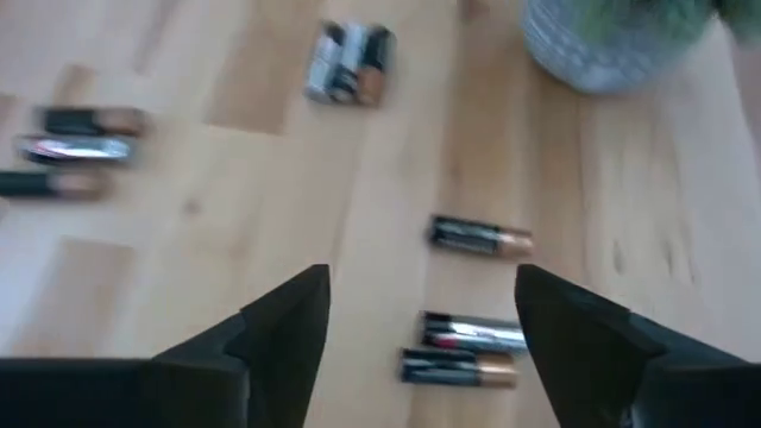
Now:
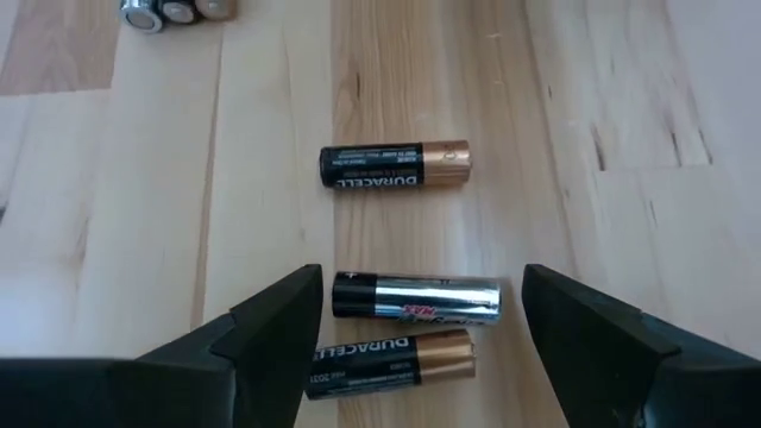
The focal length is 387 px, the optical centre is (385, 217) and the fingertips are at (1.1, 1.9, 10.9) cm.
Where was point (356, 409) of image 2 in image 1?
[424, 397]
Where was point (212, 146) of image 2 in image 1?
[349, 194]
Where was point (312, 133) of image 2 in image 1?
[420, 201]
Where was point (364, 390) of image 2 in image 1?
[436, 382]
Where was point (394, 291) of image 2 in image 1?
[463, 325]
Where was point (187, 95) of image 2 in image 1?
[337, 154]
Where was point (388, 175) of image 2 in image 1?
[473, 242]
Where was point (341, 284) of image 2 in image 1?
[431, 318]
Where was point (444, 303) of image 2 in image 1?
[494, 337]
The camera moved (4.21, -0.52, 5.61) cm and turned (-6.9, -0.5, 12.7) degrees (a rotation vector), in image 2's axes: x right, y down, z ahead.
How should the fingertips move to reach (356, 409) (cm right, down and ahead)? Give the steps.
In image 1: (424, 397)
Lens distortion: small
Without the rotation = (424, 397) rotated by (6.9, 0.5, -12.7) degrees = (458, 331)
Parallax in x = 458 - 356 = 102 px
Pixels from centre = 458 - 385 = 73 px
Depth = (focal length * move right - pixels from centre * move ahead) / parallax = (387 * 4.21 - 73 * 5.61) / 102 = (1629.27 - 409.53) / 102 = 1219.74 / 102 = 12.0 cm
Right of the camera = (x - centre x) * depth / focal length = (356 - 385) * 12.0 / 387 = -0.9 cm
Down from the camera = (y - centre y) * depth / focal length = (409 - 217) * 12.0 / 387 = 6.0 cm
Offset = (right, down, depth) - fingertips = (-0.9, 6.0, 12.0) - (1.1, 1.9, 10.9) = (-2.0, 4.1, 1.1) cm
Between the fingers? no
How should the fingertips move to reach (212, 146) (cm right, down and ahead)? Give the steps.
In image 1: (349, 194)
Lens distortion: small
Without the rotation = (349, 194) rotated by (6.9, 0.5, -12.7) degrees = (343, 155)
Parallax in x = 343 - 212 = 131 px
Pixels from centre = 343 - 385 = -42 px
Depth = (focal length * move right - pixels from centre * move ahead) / parallax = (387 * 4.21 - (-42) * 5.61) / 131 = (1629.27 - (-235.62)) / 131 = 1864.89 / 131 = 14.2 cm
Right of the camera = (x - centre x) * depth / focal length = (212 - 385) * 14.2 / 387 = -6.3 cm
Down from the camera = (y - centre y) * depth / focal length = (146 - 217) * 14.2 / 387 = -2.6 cm
Offset = (right, down, depth) - fingertips = (-6.3, -2.6, 14.2) - (1.1, 1.9, 10.9) = (-7.4, -4.5, 3.3) cm
Between the fingers? no
